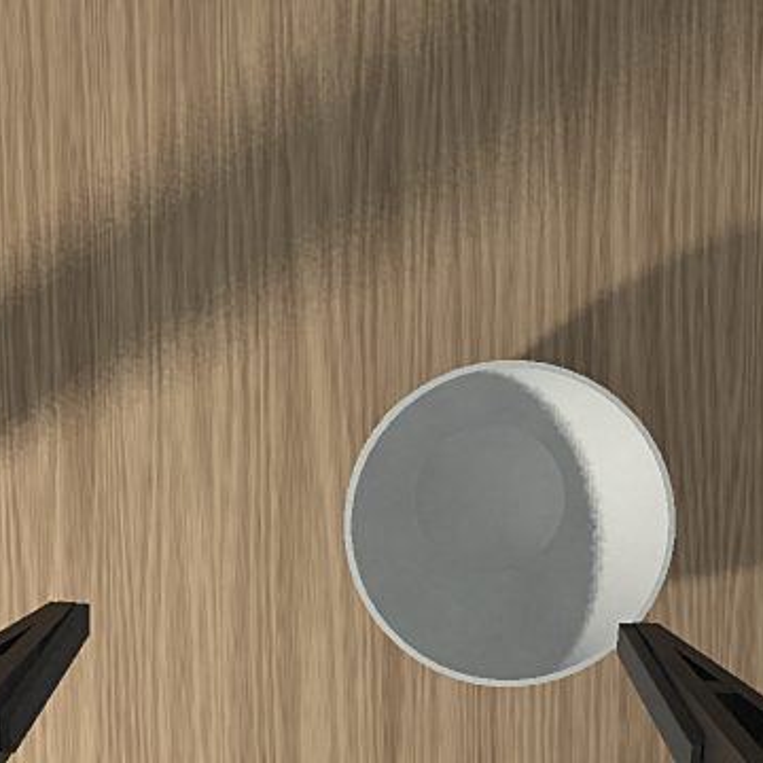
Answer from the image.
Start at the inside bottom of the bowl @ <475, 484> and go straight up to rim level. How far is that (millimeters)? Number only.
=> 49
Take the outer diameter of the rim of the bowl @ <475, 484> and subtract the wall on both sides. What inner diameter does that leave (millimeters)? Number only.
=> 110
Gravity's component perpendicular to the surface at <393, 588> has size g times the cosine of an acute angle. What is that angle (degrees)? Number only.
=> 63
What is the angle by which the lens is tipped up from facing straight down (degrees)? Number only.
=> 5
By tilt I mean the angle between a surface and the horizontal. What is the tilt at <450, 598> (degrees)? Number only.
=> 49
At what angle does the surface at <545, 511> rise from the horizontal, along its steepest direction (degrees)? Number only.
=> 0
